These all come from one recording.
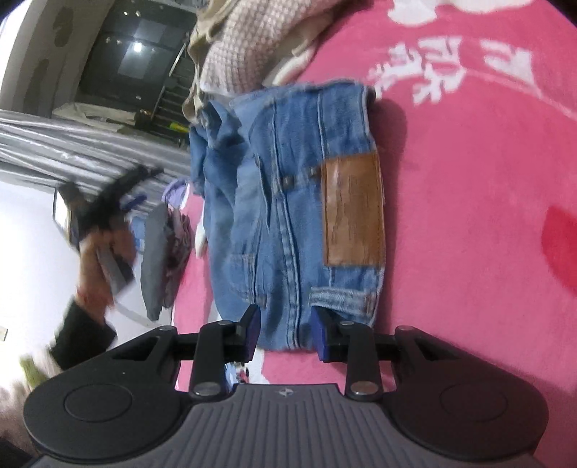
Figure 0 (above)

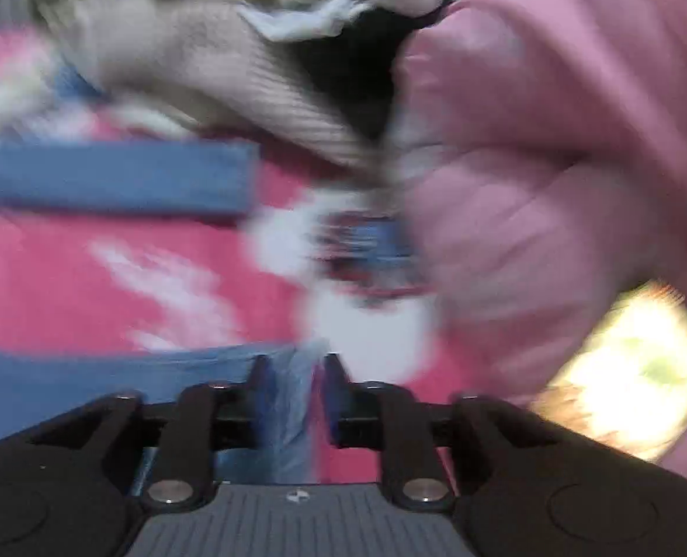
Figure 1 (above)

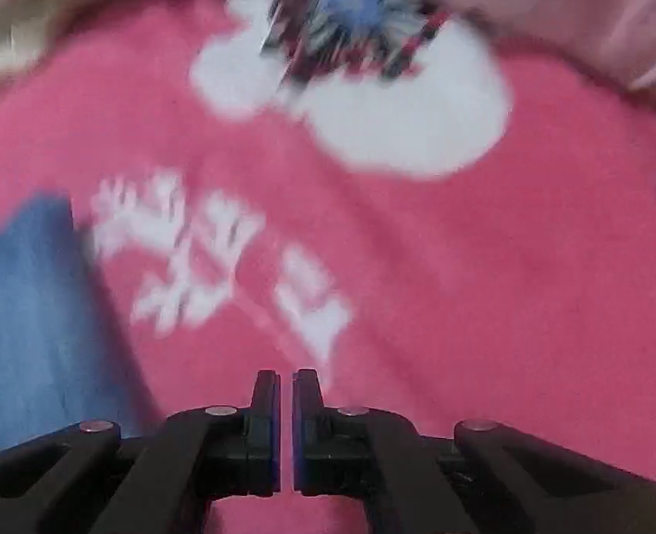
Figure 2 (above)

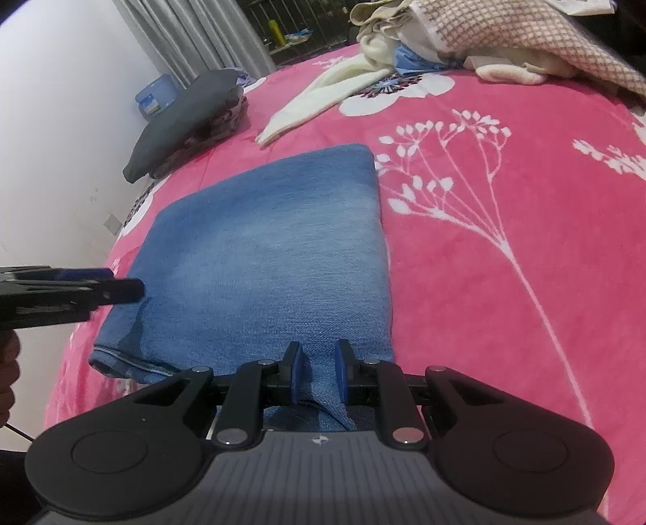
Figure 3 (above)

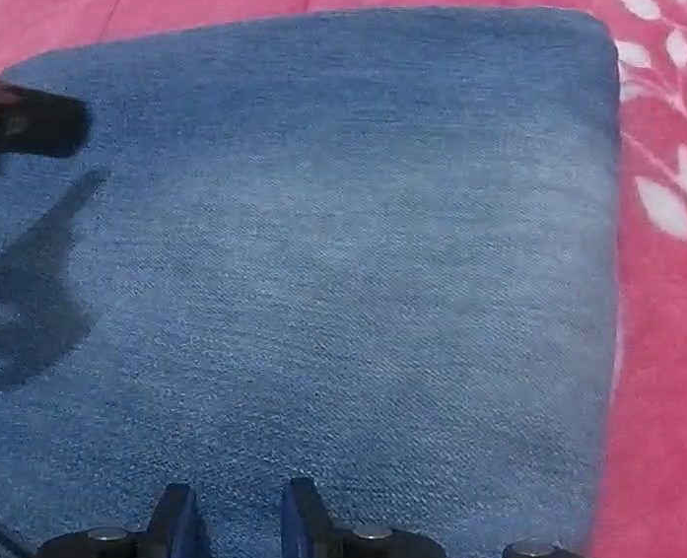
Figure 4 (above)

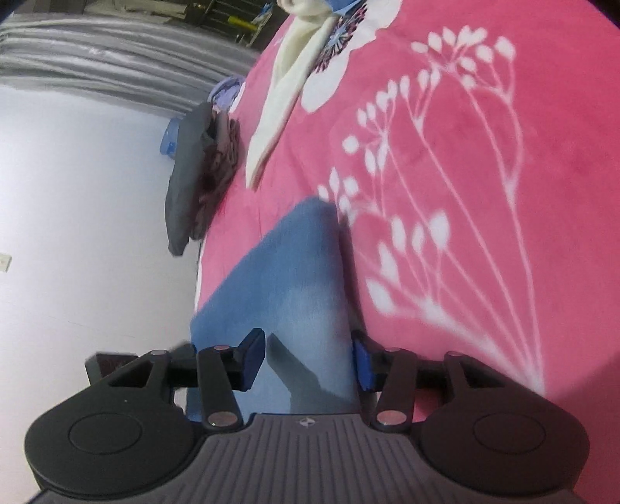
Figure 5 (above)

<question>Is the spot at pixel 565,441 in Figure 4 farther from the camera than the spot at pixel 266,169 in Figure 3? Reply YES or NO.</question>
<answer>NO</answer>
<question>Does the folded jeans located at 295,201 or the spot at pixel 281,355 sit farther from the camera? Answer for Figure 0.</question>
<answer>the spot at pixel 281,355</answer>
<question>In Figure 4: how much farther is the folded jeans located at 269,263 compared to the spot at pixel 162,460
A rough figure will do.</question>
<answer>1 inch</answer>
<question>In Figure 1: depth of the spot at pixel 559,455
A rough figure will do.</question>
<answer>3 inches</answer>
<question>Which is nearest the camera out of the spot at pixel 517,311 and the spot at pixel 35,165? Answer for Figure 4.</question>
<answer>the spot at pixel 517,311</answer>
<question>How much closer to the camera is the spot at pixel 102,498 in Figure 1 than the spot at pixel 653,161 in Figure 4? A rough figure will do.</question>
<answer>6 inches</answer>
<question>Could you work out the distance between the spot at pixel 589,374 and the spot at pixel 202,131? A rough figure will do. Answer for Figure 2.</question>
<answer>8 inches</answer>
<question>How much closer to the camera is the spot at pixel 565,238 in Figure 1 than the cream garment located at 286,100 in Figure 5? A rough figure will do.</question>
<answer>5 inches</answer>
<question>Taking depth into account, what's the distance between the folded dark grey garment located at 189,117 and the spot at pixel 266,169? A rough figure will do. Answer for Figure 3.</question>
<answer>15 inches</answer>
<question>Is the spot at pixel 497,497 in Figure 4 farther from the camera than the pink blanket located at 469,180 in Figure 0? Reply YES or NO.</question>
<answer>YES</answer>
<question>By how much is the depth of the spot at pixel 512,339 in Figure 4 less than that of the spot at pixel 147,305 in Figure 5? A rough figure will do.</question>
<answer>40 inches</answer>
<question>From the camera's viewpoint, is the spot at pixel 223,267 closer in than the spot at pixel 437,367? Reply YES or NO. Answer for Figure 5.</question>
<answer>NO</answer>
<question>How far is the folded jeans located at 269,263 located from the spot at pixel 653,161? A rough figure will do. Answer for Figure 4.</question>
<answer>5 inches</answer>
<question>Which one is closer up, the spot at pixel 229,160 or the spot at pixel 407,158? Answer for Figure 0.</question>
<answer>the spot at pixel 407,158</answer>
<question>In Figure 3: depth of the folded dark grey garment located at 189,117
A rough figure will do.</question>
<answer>19 inches</answer>
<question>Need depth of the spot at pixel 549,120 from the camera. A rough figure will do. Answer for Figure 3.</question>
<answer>9 inches</answer>
